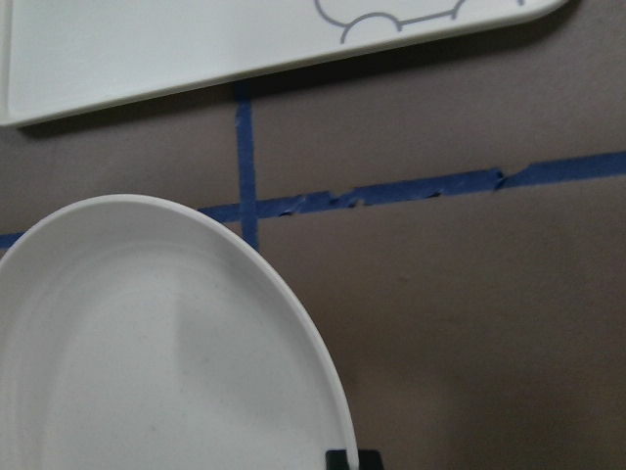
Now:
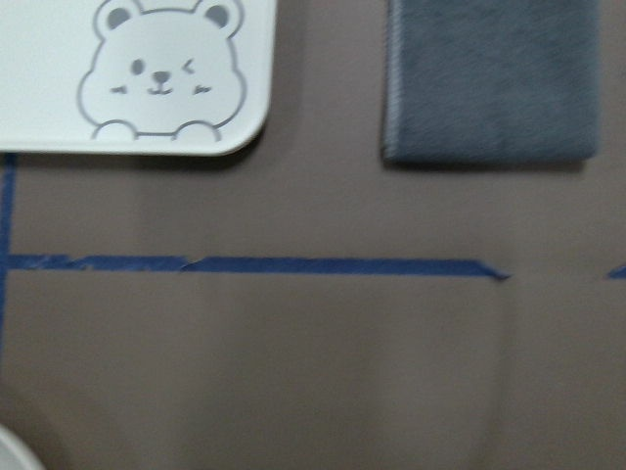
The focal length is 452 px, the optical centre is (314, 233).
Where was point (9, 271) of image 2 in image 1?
[259, 221]
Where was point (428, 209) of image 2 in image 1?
out of view
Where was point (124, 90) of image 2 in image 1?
out of view
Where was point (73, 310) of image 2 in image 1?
[346, 260]
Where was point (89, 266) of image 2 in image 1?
[360, 201]
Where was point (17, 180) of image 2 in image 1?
[252, 115]
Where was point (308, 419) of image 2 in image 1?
out of view
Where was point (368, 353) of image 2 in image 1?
out of view
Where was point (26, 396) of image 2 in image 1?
hidden
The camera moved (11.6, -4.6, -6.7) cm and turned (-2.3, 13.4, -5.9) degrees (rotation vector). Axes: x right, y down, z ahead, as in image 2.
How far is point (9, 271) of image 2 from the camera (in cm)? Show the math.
Same point in image 1: (259, 221)
Lens distortion: small
Without the rotation = (259, 221) rotated by (2.3, -13.4, 5.9) degrees = (149, 190)
Disparity in x = 149 − 9 = 140 px
Pixels from centre = 149 − 314 = -165 px
Depth = (focal length × move right − pixels from centre × move ahead) / disparity = (452 × 11.6 − (-165) × (-6.7)) / 140 = (5243.2 − 1105.5) / 140 = 4137.7 / 140 = 29.6 cm
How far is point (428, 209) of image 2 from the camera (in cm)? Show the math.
Same point in image 1: out of view, so can't triangulate
Estimated depth ≈ 27.2 cm
